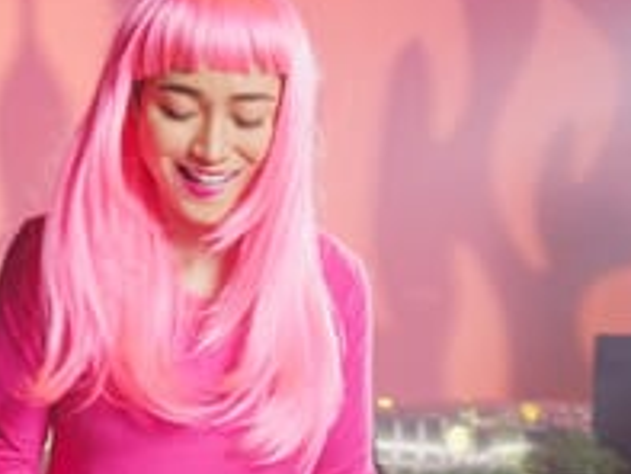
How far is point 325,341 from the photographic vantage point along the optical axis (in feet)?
10.7

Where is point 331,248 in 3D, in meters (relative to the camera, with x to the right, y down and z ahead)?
(0.02, 0.01, 3.38)

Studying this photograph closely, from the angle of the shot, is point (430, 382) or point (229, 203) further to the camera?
point (430, 382)

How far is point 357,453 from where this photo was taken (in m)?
3.28

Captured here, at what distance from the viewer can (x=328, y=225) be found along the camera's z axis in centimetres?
471

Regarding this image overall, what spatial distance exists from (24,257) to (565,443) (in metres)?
1.34

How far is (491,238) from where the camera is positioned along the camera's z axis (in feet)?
15.7

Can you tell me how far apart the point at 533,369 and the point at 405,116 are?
0.52 m

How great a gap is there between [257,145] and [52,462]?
48 centimetres

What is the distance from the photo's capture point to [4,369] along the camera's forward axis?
3.17m

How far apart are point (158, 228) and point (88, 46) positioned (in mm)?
1418

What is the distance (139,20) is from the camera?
3.25 m

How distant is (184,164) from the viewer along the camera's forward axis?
10.6 feet

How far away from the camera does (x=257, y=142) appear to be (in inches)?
128

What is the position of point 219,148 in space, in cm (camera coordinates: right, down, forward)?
(-12, -11, 320)

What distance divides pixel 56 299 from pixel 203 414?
0.76 ft

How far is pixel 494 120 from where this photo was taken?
188 inches

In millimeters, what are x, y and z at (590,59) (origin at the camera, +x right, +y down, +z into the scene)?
(513, -330, 4823)

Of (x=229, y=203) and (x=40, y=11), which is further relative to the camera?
(x=40, y=11)

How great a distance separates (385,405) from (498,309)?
0.34 meters
